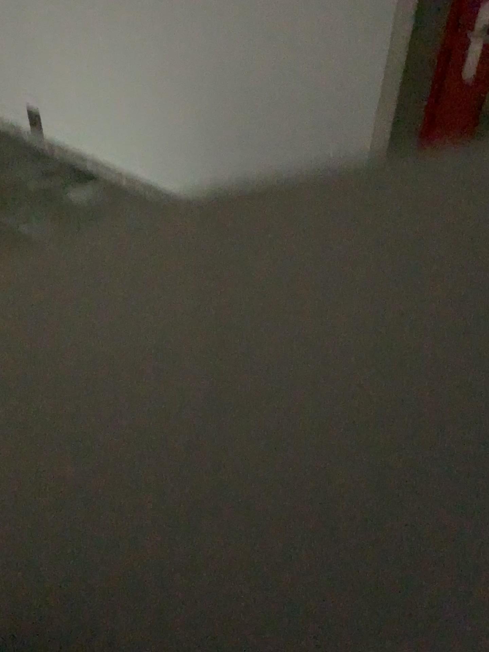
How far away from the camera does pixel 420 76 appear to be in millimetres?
1827

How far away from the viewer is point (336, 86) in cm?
193

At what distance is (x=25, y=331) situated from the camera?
205 cm

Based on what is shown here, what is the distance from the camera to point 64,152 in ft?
10.6

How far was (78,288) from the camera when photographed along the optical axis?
2.26 meters

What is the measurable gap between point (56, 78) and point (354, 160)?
1905mm

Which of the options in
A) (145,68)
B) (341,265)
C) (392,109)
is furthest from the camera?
(145,68)

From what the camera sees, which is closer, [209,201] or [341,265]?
[341,265]

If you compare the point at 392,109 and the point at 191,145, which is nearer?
the point at 392,109

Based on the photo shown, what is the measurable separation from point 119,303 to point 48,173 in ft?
4.32

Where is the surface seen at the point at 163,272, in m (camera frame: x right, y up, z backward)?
(-0.35, 0.20, -2.36)

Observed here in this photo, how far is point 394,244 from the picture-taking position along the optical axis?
223cm

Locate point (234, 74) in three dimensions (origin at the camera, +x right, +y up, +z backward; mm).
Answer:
(-37, 1000, -2195)

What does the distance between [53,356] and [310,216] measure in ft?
3.89

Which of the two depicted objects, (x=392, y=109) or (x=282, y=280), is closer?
(x=392, y=109)

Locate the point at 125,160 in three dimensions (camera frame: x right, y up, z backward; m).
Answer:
(-0.65, 0.87, -2.95)

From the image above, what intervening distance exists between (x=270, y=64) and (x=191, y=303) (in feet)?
3.20

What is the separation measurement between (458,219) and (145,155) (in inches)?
63.8

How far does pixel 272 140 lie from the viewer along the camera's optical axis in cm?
223

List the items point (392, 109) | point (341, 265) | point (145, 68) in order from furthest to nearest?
point (145, 68), point (341, 265), point (392, 109)

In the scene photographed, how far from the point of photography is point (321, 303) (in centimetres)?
223

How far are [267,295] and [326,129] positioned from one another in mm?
692

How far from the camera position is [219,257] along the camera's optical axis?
2.46 metres
